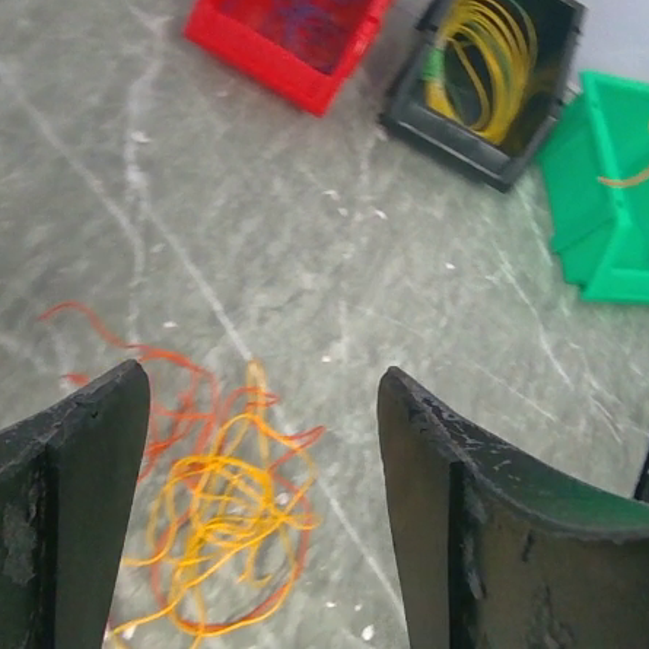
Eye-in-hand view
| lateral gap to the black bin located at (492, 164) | right: 17 cm |
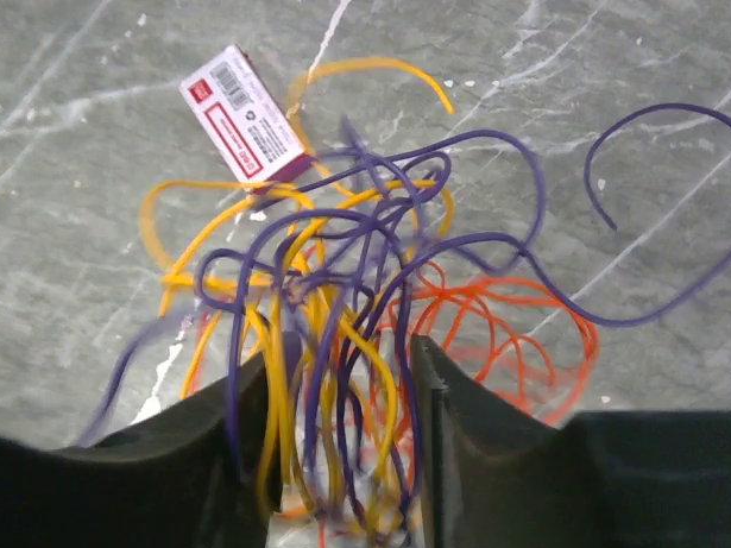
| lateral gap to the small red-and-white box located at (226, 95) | left: 7 cm |
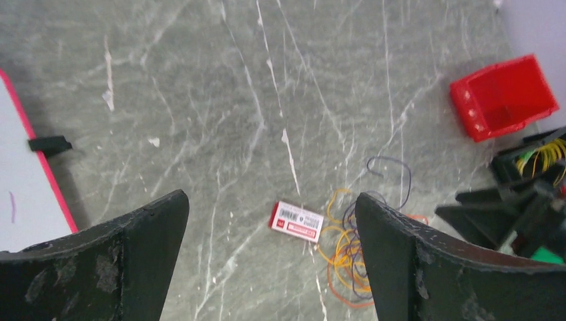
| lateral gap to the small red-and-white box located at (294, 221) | right: 2 cm |
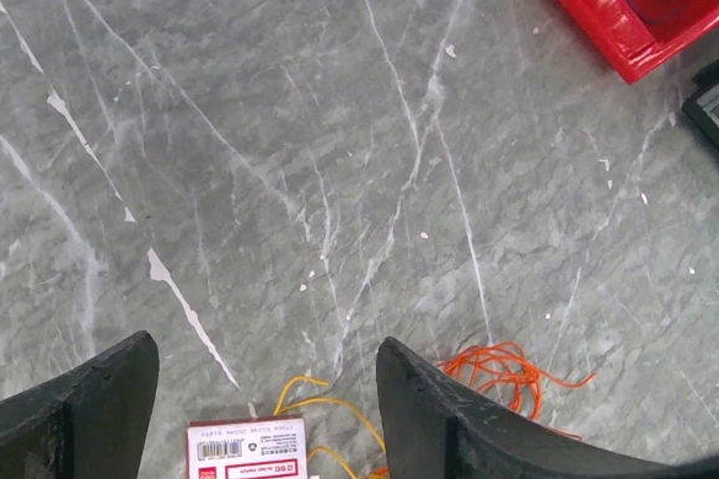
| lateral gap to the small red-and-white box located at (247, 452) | left: 2 cm |
